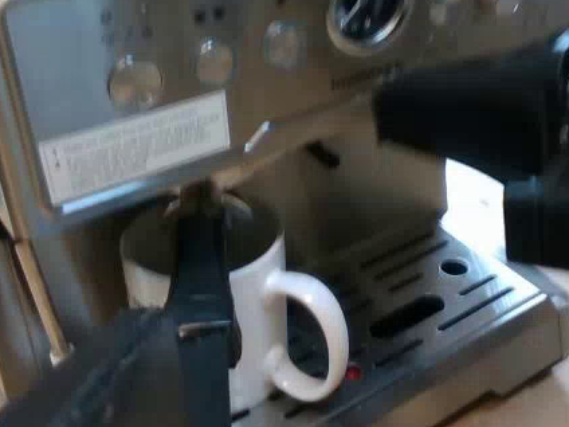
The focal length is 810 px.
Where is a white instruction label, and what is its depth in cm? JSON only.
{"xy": [86, 161], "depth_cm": 28.2}
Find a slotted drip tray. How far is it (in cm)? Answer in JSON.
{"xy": [447, 328], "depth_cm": 49.1}
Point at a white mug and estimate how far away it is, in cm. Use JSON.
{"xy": [259, 281], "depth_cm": 39.5}
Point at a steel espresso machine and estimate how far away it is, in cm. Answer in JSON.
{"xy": [208, 27], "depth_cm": 28.9}
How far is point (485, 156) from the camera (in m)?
0.25
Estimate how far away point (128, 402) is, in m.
0.10
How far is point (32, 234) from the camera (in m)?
0.28
